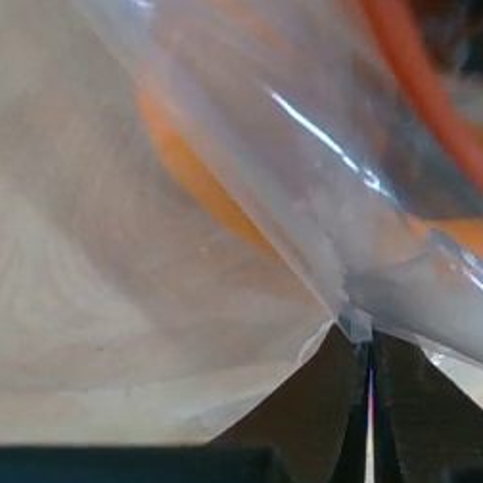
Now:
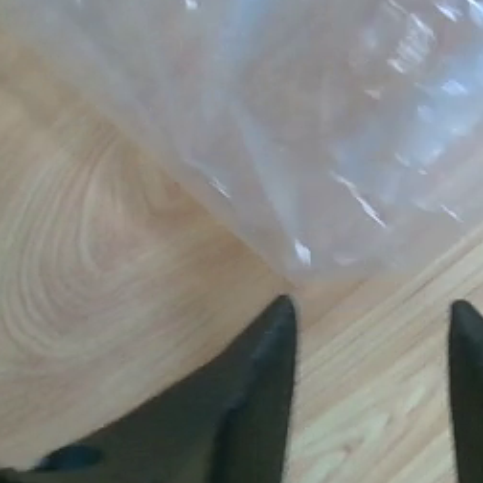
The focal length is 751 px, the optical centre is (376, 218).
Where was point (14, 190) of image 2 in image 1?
[73, 113]
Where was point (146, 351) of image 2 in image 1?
[213, 318]
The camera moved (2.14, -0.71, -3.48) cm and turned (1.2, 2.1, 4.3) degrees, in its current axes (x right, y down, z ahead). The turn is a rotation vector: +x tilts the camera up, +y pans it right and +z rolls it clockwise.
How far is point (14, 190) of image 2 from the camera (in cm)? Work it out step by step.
In image 1: (73, 113)
Lens distortion: small
Without the rotation = (73, 113) rotated by (-1.2, -2.1, -4.3) degrees = (35, 152)
Parallax in y = 152 − 190 = -38 px
Pixels from centre = 152 − 218 = -66 px
Depth = (focal length × move down − pixels from centre × move ahead) ÷ parallax = (751 × (-0.71) − (-66) × (-3.48)) ÷ (-38) = (-533.21 − 229.68) ÷ (-38) = -762.89 ÷ (-38) = 20.1 cm
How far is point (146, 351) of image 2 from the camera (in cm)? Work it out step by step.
In image 1: (213, 318)
Lens distortion: small
Without the rotation = (213, 318) rotated by (-1.2, -2.1, -4.3) degrees = (192, 348)
Parallax in x = 192 − 146 = 46 px
Pixels from centre = 192 − 376 = -184 px
Depth = (focal length × move right − pixels from centre × move ahead) ÷ parallax = (751 × 2.14 − (-184) × (-3.48)) ÷ 46 = (1607.14 − 640.32) ÷ 46 = 966.82 ÷ 46 = 21.0 cm
